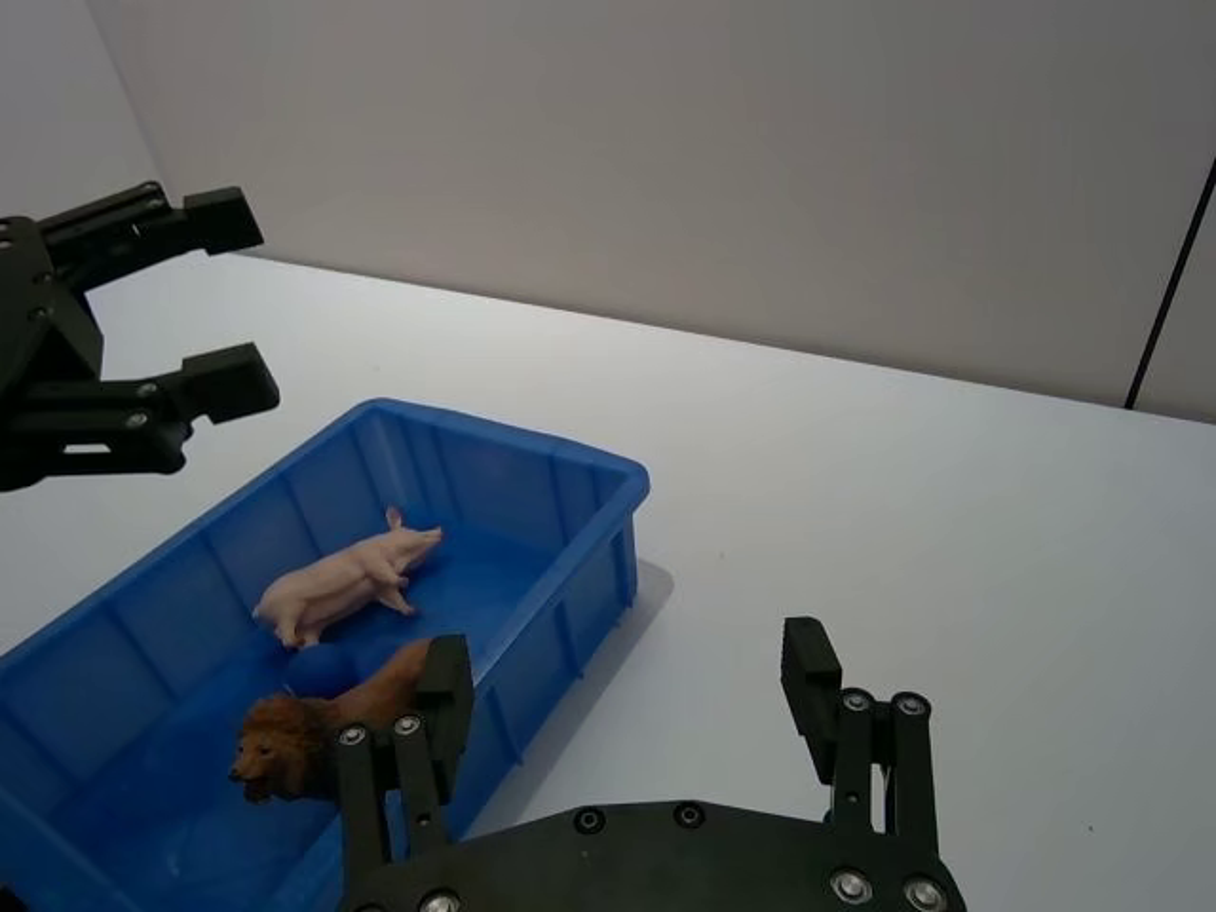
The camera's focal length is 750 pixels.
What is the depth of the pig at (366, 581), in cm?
35.2
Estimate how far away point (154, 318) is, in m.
0.71
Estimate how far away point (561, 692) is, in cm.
32.8
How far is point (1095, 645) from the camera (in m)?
0.32
